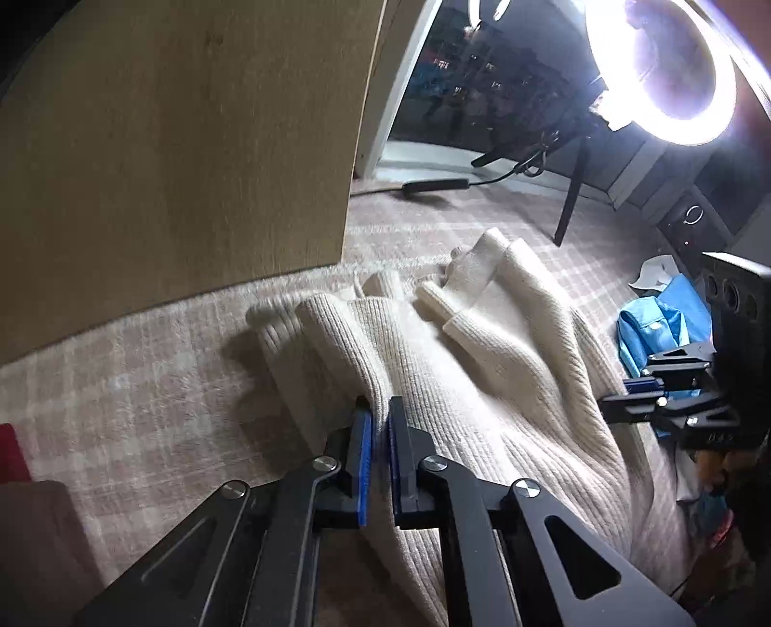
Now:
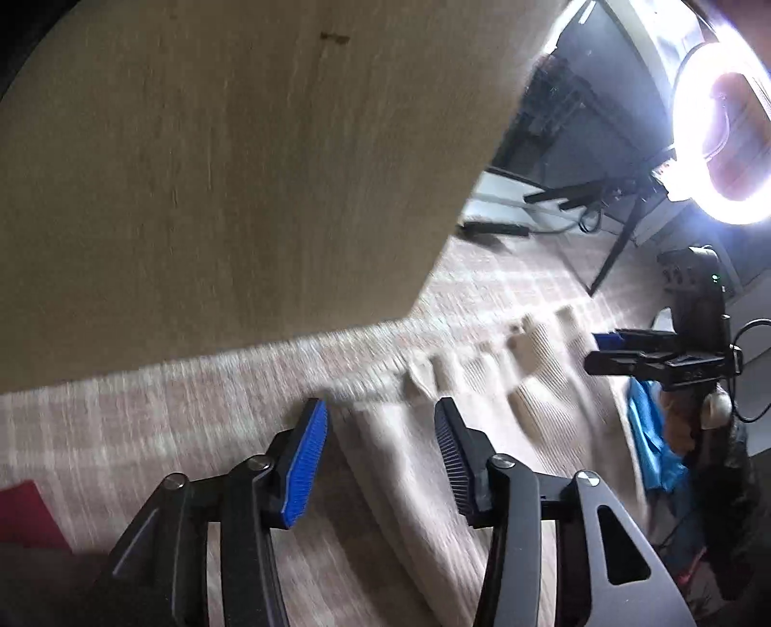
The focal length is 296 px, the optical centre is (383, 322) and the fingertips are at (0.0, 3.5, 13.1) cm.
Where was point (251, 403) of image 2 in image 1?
[192, 339]
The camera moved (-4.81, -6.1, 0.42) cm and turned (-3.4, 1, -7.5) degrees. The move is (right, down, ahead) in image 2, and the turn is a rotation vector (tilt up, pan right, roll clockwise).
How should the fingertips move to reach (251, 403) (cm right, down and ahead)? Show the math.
Same point in image 1: (192, 339)
Lens distortion: too large to triangulate
Depth by eye ≈ 15.3 cm
Right of the camera ≈ -7.6 cm
Down from the camera ≈ 4.6 cm
Offset = (right, down, depth) − fingertips = (-7.6, 4.6, 15.3) − (0.0, 3.5, 13.1) = (-7.6, 1.1, 2.2) cm
Is that point where the fingertips would close? no
